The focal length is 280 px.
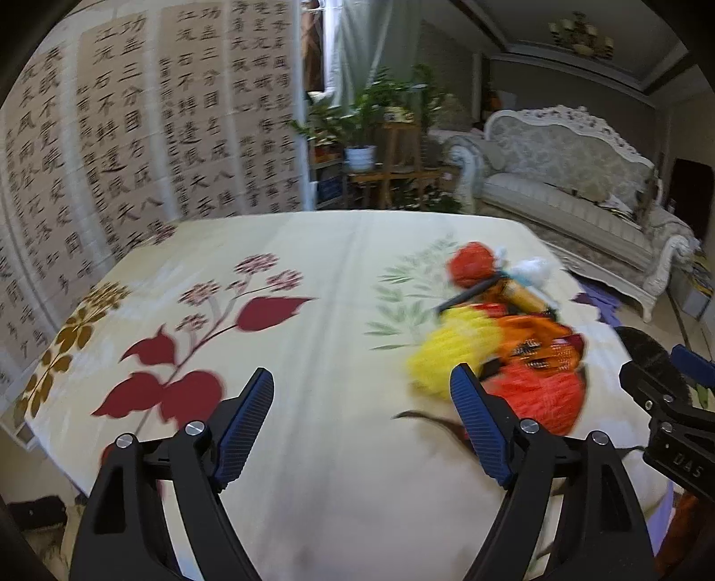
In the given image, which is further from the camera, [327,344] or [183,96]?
[183,96]

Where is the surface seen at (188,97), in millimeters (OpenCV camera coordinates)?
(-595, -699, 605)

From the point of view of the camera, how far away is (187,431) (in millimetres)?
65

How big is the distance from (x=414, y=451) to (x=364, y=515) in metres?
0.055

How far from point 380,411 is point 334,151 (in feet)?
5.205

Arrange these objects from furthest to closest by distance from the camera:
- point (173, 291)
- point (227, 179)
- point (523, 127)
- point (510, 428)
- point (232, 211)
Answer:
point (523, 127)
point (232, 211)
point (227, 179)
point (173, 291)
point (510, 428)

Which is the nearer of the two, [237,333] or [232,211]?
[237,333]

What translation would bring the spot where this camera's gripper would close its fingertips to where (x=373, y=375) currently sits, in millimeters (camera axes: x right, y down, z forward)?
(10, 24, 79)

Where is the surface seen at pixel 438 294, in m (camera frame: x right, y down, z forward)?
(0.083, -0.007, 0.290)

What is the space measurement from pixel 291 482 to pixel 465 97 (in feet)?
16.234

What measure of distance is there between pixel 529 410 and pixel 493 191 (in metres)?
1.715

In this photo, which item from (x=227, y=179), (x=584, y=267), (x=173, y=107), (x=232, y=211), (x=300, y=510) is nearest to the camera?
(x=300, y=510)

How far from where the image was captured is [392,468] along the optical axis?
14.9cm

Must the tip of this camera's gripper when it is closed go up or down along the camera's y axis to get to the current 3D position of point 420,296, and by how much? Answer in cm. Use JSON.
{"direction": "up", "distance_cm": 3.9}

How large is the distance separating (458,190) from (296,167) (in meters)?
1.097

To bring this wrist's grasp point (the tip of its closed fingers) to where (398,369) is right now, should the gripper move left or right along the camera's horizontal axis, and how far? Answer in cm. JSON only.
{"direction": "right", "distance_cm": 3.0}

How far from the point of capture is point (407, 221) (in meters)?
0.449

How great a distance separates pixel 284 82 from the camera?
32.84 inches

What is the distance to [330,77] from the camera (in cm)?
116.1

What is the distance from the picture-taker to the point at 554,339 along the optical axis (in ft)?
0.586

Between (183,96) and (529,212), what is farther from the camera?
(529,212)

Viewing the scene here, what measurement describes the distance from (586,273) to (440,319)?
5.502 ft

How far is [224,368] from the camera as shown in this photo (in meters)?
0.211

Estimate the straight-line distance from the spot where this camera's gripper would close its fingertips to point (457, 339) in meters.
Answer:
0.079

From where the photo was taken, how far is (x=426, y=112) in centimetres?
121.0

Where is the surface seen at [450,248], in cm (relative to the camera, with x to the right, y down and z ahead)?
(12.7, -7.4, 37.4)

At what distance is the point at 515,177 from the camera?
1.454 metres
